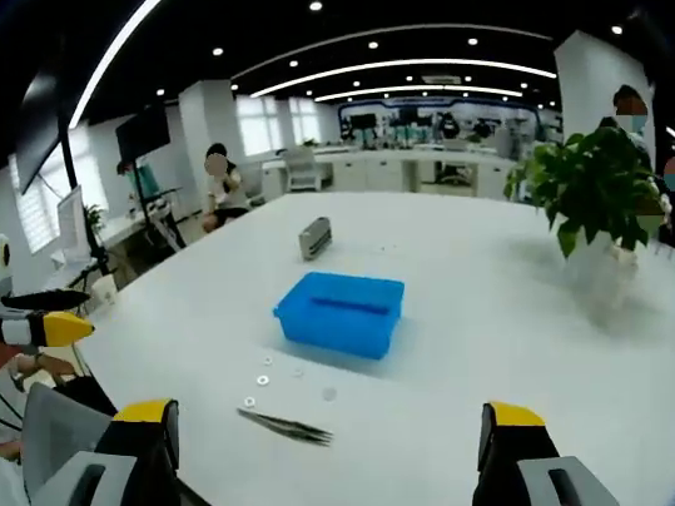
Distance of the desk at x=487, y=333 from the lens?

34 cm

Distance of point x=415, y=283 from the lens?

48 cm

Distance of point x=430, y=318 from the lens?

39 cm

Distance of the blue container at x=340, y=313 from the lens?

42 cm

